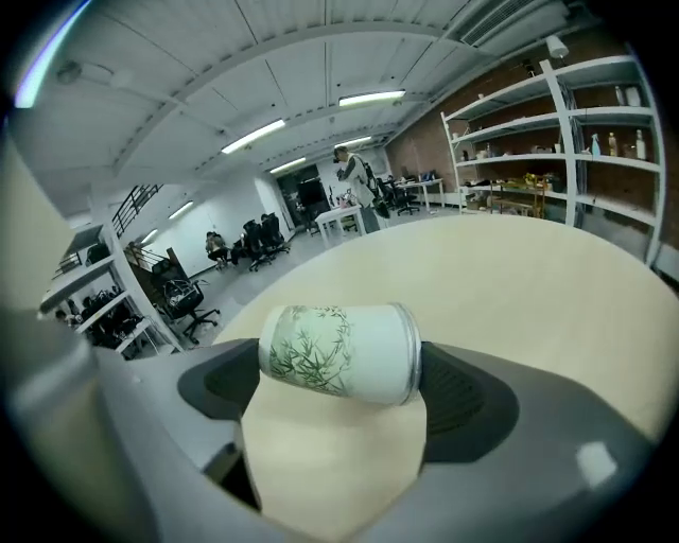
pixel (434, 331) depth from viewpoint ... 0.19m
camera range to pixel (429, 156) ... 3.67m
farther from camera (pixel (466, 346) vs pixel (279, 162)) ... pixel (279, 162)
